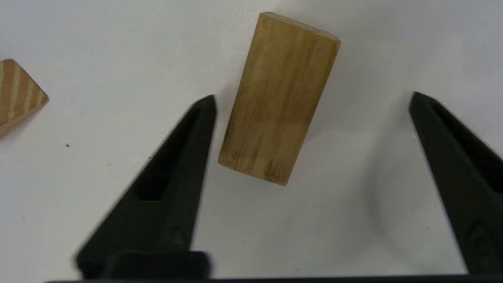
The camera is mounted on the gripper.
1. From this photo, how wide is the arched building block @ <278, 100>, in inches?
1.1in.
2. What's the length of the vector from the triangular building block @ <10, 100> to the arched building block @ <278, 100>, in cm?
13.0cm.
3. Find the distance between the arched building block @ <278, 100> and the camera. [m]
0.108m.
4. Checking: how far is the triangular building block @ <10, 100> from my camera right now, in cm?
14.0cm.
